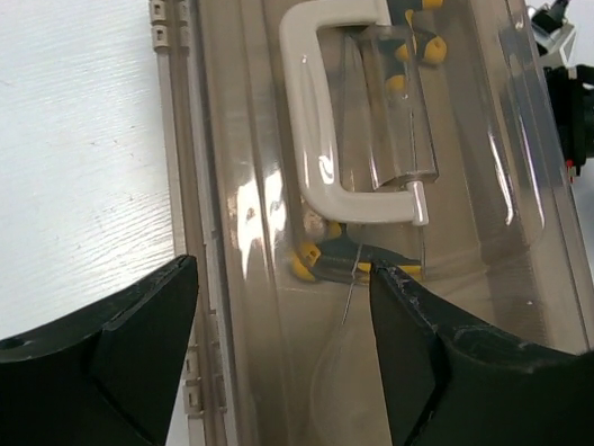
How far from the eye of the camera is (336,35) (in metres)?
0.232

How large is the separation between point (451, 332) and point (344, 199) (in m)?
0.122

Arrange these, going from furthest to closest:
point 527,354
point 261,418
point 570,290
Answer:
point 570,290
point 261,418
point 527,354

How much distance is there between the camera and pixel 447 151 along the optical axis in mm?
272

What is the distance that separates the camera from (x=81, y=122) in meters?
0.388

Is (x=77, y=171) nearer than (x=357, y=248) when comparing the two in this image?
No

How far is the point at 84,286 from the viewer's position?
1.198 feet

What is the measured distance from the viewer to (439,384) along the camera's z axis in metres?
0.074

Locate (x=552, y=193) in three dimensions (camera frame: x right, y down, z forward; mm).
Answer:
(139, -16, 238)

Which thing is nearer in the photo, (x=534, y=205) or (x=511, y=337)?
(x=511, y=337)

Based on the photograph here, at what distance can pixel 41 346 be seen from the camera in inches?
2.88

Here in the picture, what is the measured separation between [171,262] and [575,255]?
0.213 m

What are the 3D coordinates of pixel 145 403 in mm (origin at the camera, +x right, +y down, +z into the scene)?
(-35, 42, 102)

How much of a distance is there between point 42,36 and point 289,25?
0.993 ft

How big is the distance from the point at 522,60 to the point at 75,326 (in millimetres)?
265

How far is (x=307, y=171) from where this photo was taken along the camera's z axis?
0.199 m

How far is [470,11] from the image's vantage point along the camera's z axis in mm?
261

